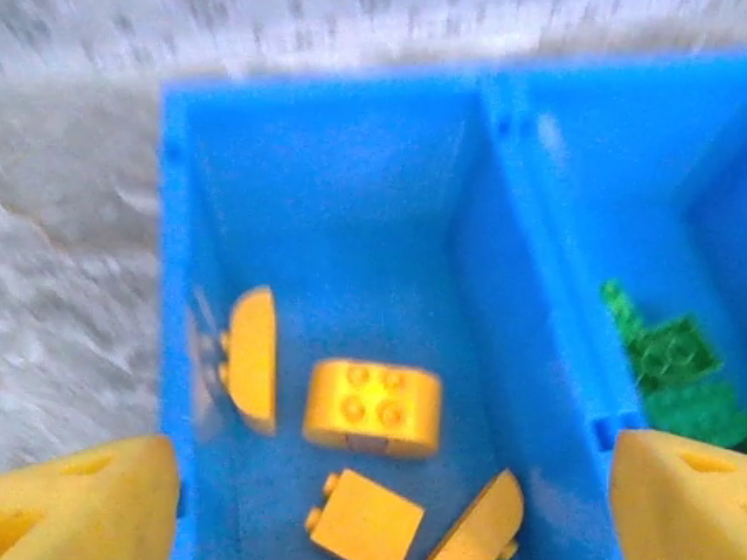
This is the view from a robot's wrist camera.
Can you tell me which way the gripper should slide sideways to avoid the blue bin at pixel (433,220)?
left
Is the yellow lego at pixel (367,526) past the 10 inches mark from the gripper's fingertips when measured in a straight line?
no
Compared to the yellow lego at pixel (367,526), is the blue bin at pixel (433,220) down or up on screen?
up
